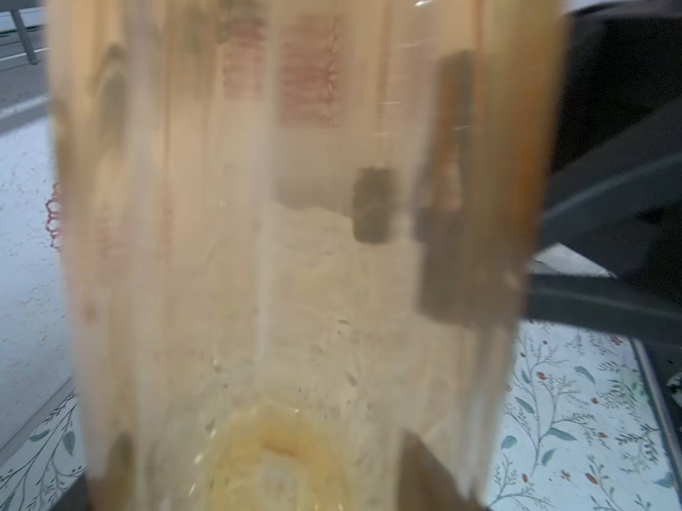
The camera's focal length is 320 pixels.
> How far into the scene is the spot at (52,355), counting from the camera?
37.4 cm
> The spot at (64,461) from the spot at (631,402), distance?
71.5 cm
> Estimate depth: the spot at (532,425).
45.0 cm
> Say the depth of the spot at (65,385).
39.6 cm
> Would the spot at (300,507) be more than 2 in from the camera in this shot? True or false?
true
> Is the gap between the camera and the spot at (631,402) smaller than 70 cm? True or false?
true
